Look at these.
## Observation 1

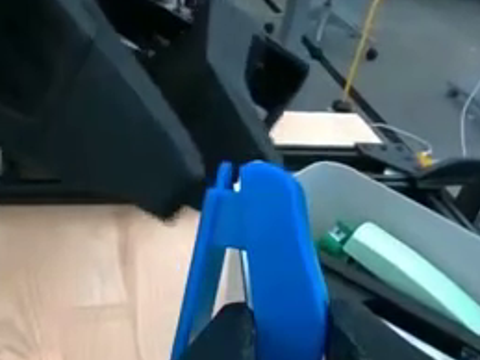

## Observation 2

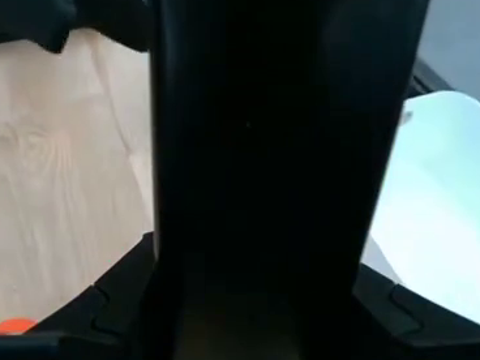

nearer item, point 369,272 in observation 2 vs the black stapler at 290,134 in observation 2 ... The black stapler at 290,134 in observation 2
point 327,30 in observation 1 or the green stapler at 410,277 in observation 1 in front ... The green stapler at 410,277 in observation 1
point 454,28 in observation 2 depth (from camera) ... 2244 mm
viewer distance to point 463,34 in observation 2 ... 2221 mm
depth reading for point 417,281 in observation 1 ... 413 mm
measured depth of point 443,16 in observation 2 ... 2302 mm
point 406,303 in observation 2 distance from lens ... 71 mm
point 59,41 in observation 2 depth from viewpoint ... 97 mm
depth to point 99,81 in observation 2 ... 435 mm
